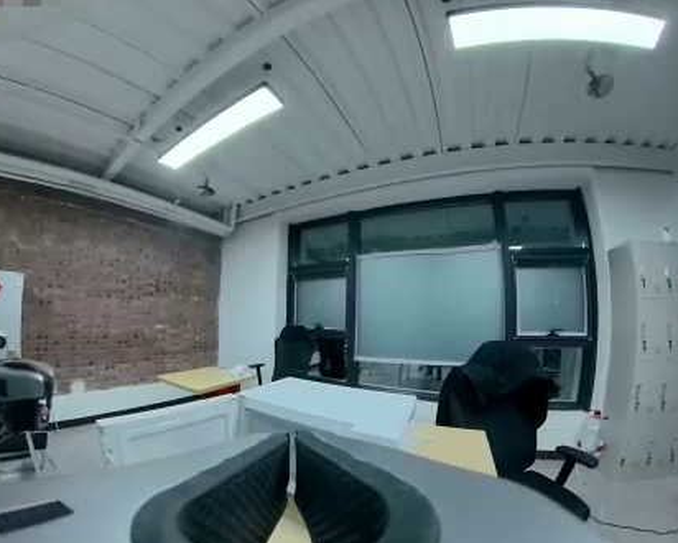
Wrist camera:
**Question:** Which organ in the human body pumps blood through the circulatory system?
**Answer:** The heart pumps blood through the circulatory system.

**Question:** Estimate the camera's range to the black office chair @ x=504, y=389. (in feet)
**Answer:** 3.5 ft

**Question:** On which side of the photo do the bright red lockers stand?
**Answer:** The lockers on the right are white.

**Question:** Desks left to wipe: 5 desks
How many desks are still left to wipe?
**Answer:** There are 5 desks left to wipe.

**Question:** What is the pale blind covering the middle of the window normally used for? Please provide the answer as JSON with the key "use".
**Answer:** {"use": "blocking or softening light and providing privacy"}

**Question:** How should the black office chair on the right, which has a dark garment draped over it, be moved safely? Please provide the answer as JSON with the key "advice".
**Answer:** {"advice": "Hold the chair firmly by its frame and move it slowly, keeping the garment from slipping off and avoiding the cable on the floor."}

